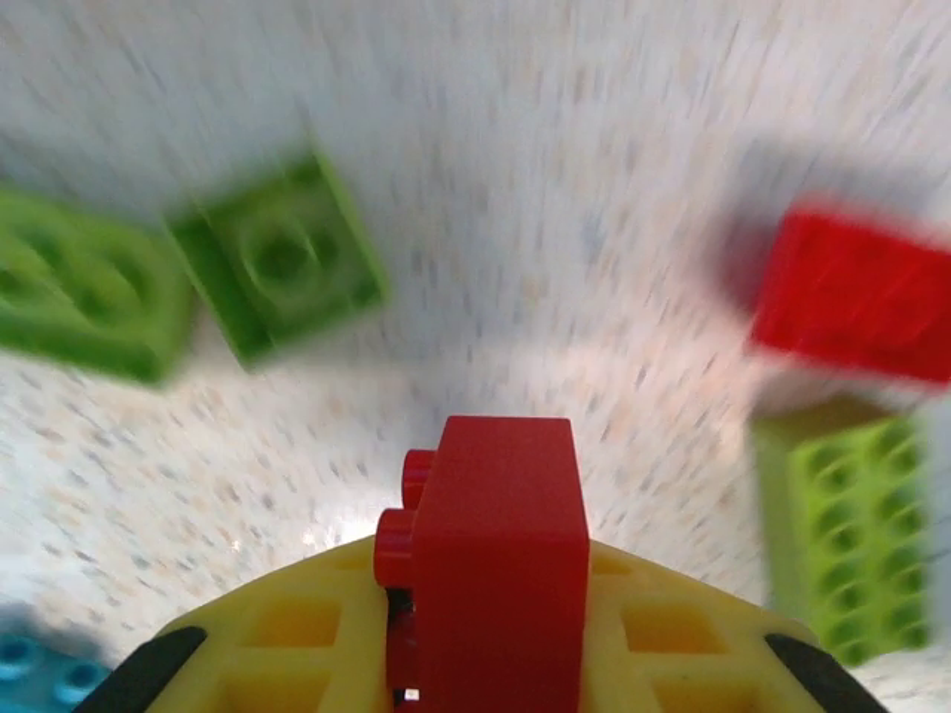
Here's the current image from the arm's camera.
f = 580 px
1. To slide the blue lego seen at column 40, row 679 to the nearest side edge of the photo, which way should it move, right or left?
Left
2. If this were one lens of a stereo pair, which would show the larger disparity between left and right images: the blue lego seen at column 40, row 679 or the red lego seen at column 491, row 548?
The red lego
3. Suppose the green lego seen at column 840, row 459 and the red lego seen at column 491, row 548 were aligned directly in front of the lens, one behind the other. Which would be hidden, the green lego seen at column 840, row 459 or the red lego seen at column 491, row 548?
The green lego
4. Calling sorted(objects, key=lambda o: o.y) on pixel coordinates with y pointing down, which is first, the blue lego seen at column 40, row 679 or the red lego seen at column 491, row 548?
The red lego
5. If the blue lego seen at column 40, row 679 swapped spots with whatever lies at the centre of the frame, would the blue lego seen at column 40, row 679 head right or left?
Right
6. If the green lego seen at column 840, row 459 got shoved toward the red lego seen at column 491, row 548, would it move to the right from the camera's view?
No
